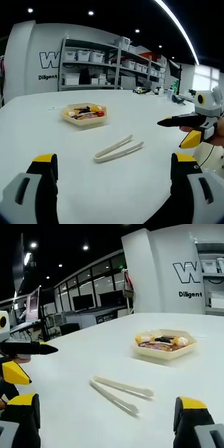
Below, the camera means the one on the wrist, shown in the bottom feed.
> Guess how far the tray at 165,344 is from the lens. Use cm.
around 36 centimetres
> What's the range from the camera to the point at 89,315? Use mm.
around 2410 millimetres
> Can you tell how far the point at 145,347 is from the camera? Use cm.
around 38 centimetres
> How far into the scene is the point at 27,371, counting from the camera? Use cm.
around 35 centimetres
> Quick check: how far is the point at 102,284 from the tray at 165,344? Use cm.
around 409 centimetres
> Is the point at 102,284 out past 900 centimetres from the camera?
no
